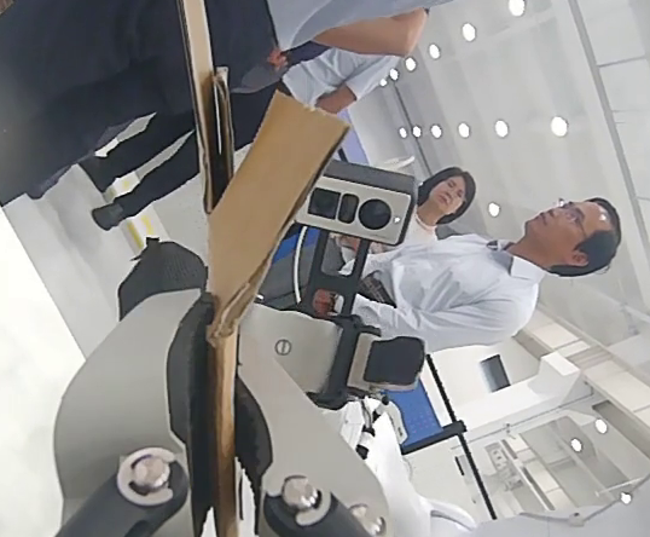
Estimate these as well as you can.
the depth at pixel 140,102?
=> 1104 mm.
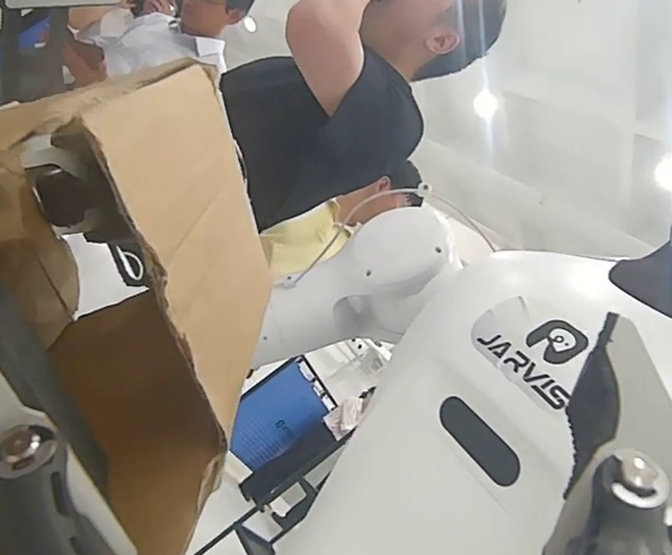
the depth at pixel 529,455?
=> 303 mm.
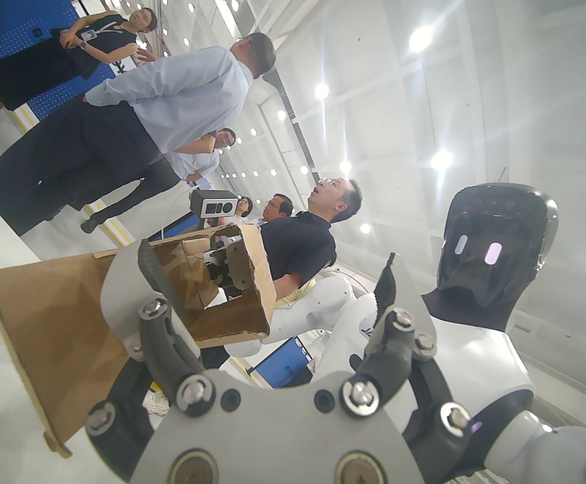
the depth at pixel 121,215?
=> 2638 mm.
